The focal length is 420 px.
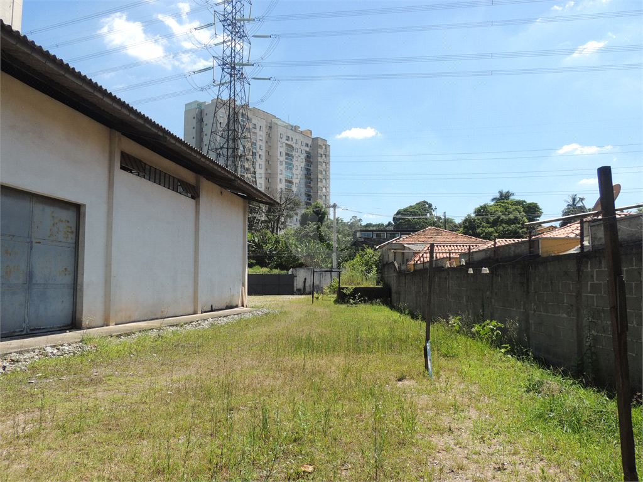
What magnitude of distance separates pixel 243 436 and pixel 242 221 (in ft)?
53.2

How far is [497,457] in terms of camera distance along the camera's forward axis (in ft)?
11.4

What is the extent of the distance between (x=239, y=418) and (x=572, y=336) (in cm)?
483

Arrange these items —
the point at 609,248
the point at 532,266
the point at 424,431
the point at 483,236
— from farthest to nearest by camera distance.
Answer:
1. the point at 483,236
2. the point at 532,266
3. the point at 424,431
4. the point at 609,248

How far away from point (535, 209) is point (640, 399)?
52.5m

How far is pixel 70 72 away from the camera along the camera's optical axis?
793cm

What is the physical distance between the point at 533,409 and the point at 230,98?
34612 mm

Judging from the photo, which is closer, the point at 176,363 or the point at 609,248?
the point at 609,248

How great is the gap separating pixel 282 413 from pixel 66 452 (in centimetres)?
186

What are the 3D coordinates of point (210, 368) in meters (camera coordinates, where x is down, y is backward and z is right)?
(1.93, -6.38, -1.68)

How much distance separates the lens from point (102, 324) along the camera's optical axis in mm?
10289

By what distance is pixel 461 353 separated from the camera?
24.5 feet

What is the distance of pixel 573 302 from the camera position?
19.9ft

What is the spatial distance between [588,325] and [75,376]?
6.99 meters

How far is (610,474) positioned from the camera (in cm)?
313

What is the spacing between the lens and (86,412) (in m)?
4.18

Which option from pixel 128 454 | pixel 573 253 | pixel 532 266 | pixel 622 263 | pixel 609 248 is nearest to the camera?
pixel 609 248

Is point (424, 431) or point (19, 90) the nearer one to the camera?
point (424, 431)

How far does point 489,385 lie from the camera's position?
5445 mm

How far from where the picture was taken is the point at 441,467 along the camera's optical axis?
10.6ft

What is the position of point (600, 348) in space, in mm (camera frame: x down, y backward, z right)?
(1382, -5402, 3581)

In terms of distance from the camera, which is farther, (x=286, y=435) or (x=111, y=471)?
(x=286, y=435)

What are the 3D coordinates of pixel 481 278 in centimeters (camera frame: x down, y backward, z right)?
(86, -970, 369)
